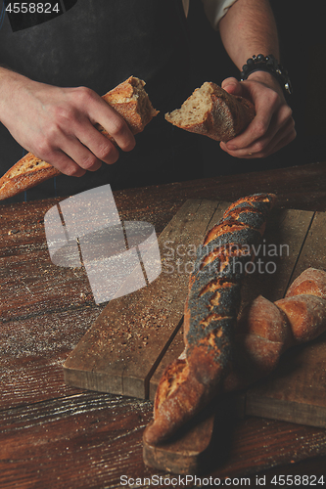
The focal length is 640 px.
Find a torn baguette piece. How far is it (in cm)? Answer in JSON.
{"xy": [213, 113], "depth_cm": 90.4}
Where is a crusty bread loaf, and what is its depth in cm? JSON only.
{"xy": [209, 317], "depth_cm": 69.4}
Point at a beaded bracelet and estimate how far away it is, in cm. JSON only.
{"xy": [268, 67], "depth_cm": 109.4}
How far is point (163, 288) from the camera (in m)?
0.84
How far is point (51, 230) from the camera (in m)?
1.01
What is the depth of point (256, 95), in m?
0.99
